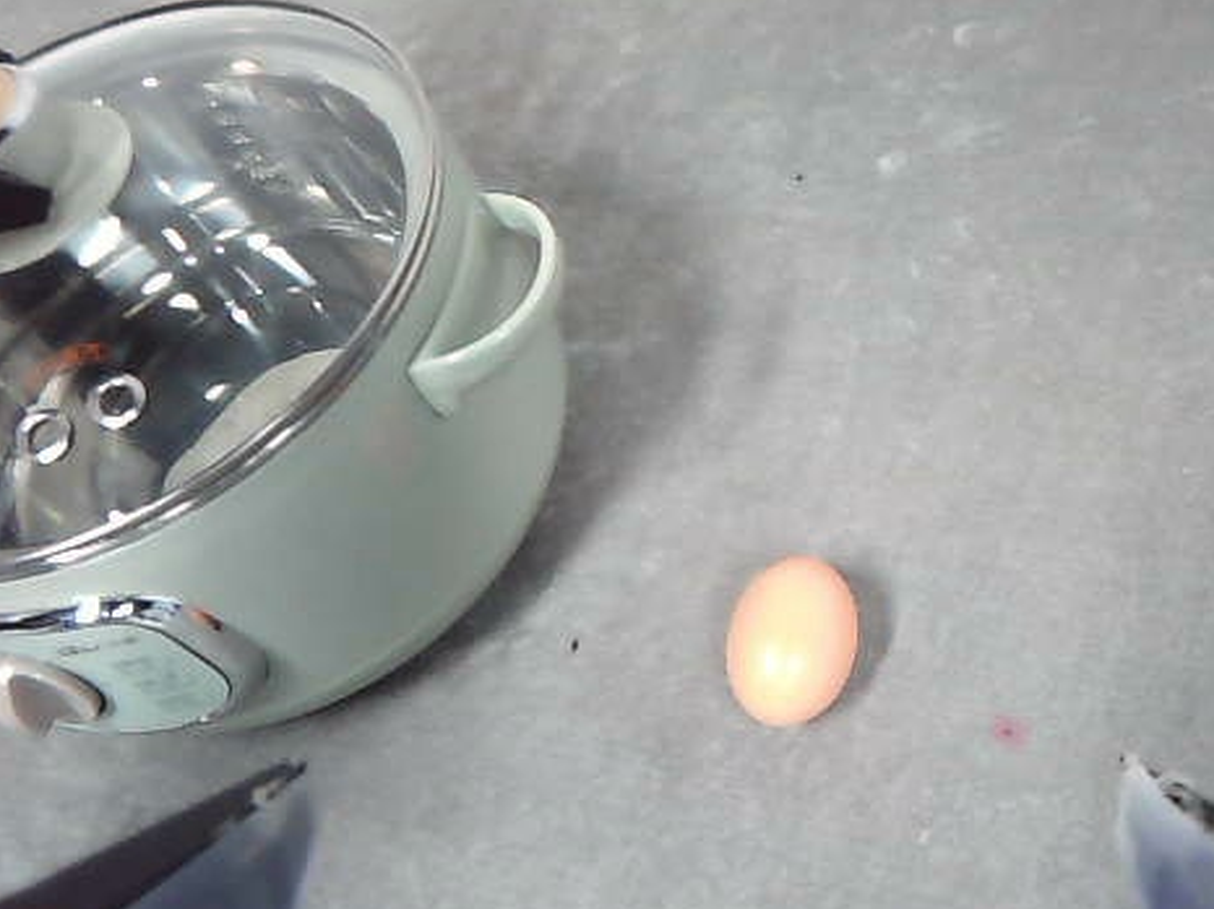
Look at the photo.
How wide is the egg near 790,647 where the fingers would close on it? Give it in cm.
4.2cm

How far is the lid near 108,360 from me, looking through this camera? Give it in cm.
45.3cm

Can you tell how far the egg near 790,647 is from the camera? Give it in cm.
37.3cm

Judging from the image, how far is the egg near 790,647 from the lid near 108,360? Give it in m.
0.291m

